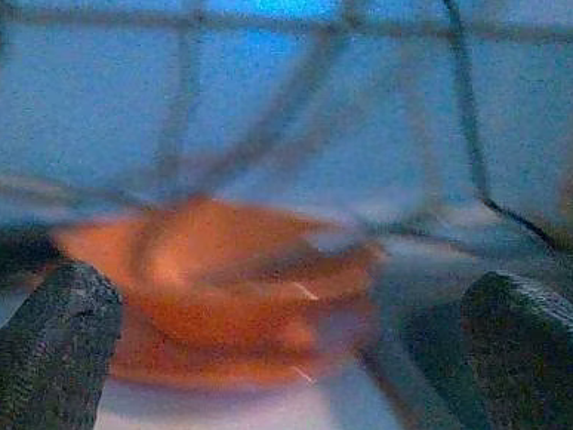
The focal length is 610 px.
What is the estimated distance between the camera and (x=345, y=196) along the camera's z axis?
55.7 centimetres

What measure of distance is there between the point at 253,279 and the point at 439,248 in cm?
24.1

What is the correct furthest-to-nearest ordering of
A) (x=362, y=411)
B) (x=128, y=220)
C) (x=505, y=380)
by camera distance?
(x=128, y=220)
(x=362, y=411)
(x=505, y=380)

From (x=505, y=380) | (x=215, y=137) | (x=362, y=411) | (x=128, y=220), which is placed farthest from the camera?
(x=215, y=137)

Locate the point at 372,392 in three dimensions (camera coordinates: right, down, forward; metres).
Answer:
(0.047, 0.098, 0.327)

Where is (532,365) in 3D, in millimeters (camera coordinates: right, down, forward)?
(33, 20, 82)

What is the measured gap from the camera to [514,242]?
1.911ft

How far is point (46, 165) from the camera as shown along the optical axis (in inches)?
19.57

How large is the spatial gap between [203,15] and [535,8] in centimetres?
27.1

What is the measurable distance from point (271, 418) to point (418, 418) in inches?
2.97

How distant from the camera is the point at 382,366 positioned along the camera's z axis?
35.8 cm

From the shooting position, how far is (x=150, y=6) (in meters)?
0.47

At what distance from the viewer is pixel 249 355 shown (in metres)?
0.34

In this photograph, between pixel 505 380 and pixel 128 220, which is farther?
pixel 128 220

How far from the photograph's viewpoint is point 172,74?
0.49 metres

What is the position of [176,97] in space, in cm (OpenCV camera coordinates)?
(-9.1, -9.7, 49.8)

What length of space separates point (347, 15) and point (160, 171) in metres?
0.20

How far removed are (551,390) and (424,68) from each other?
1.579 ft

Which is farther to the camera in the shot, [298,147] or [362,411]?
[298,147]

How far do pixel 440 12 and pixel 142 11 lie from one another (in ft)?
0.78

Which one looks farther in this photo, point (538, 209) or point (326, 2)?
point (538, 209)

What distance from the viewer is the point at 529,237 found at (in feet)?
1.92

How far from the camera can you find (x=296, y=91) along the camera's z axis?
1.684ft
